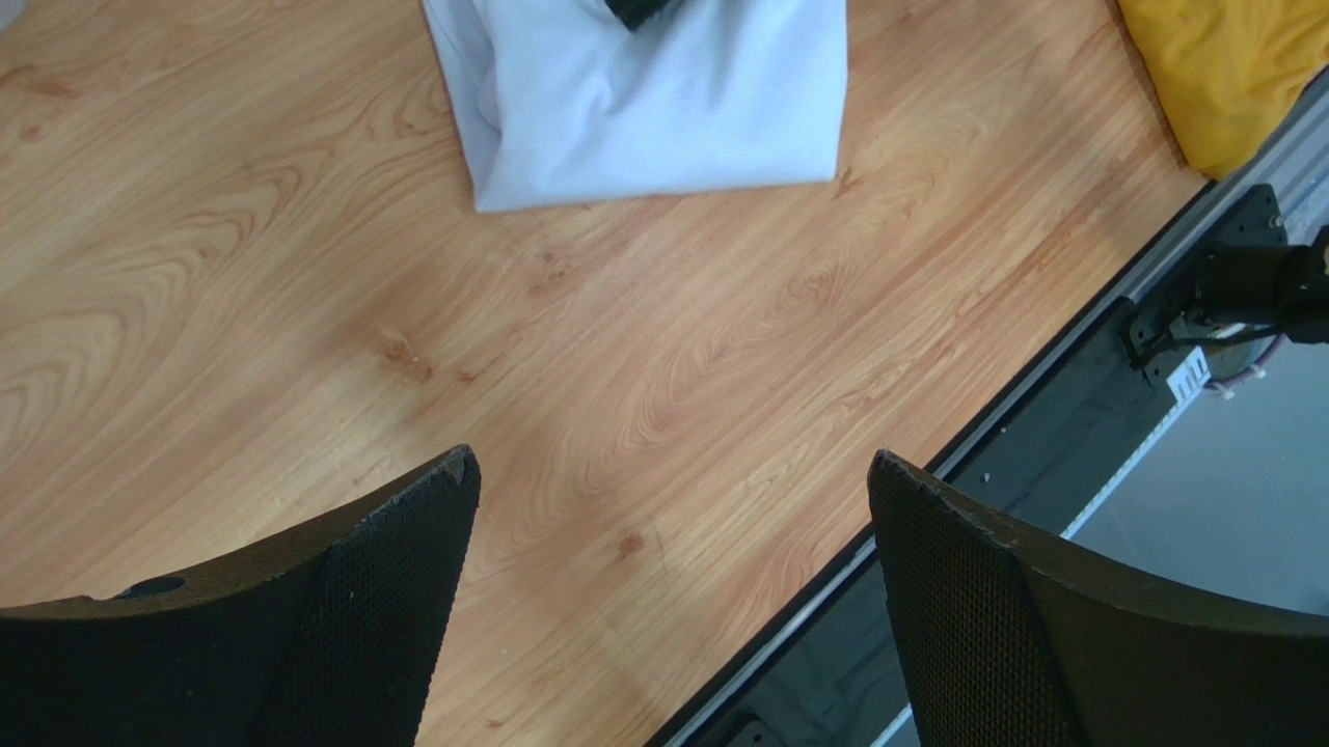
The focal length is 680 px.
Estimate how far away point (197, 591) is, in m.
0.071
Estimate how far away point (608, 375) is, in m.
0.388
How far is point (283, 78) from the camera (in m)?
0.308
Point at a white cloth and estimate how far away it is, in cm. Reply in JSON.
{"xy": [606, 112], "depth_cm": 33.2}
